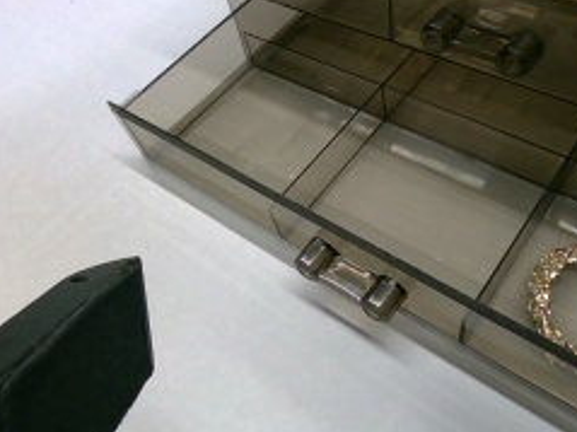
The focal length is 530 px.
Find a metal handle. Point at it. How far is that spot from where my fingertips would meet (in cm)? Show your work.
Where the fingertips would meet: at (390, 278), depth ≈ 11.2 cm
Metal handle: at (372, 290), depth ≈ 14.9 cm
Forward = object depth - fingertip depth = 14.9 - 11.2 = 3.7 cm
Right of the fingertips ≈ -0.2 cm
Down from the fingertips ≈ 0.6 cm
Straight-line distance = √(forward² + right² + down²) = √(3.7² + (-0.2)² + 0.6²) = 3.8 cm
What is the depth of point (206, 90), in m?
0.228
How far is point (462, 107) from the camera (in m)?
0.182
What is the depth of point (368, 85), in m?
0.203
